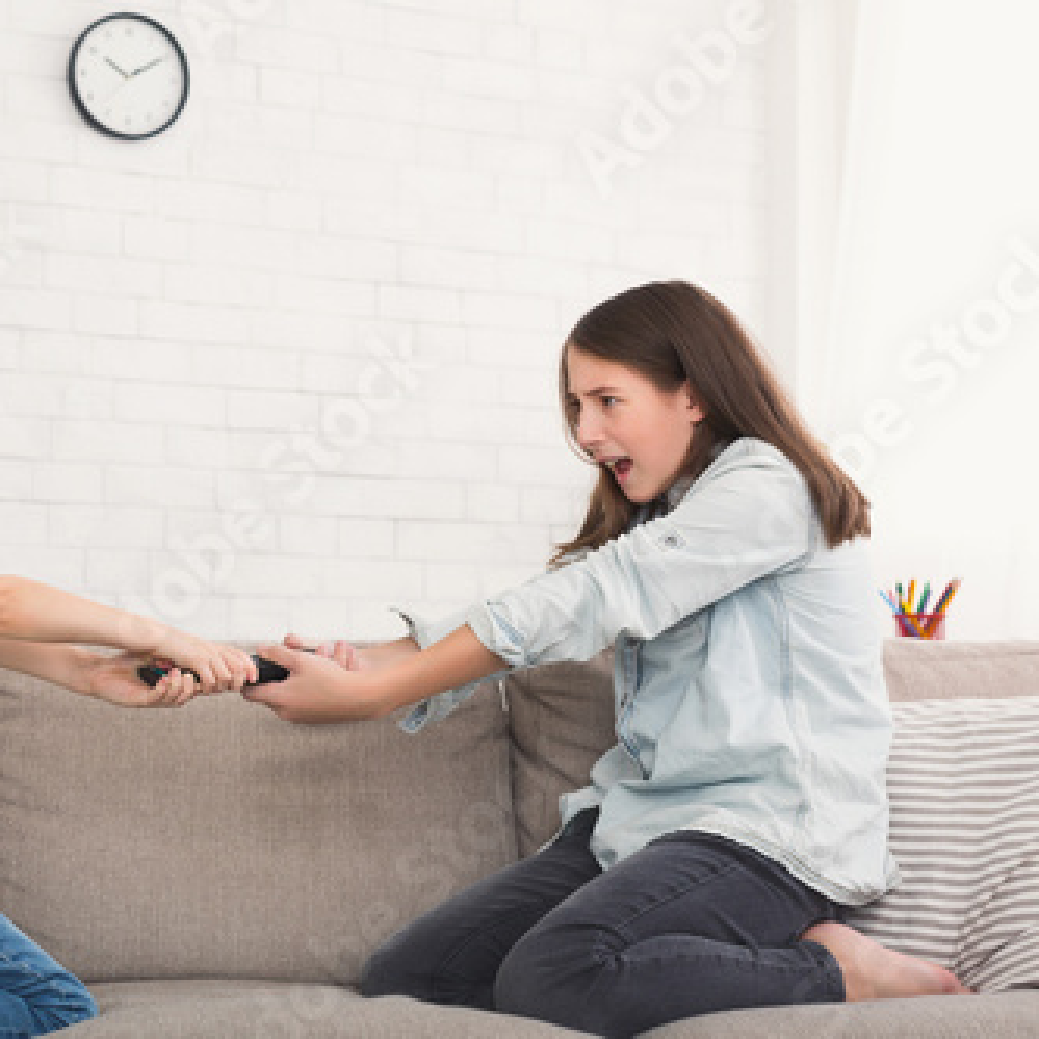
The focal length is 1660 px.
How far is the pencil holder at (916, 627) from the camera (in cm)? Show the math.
Endpoints: (895, 626), (945, 626)
True size ≈ 10.1 cm
Size in pixels = 945 - 895 = 50 px
Depth = focal length * true size / size in pixels = 1660 * 10.1 / 50 = 335.3 cm
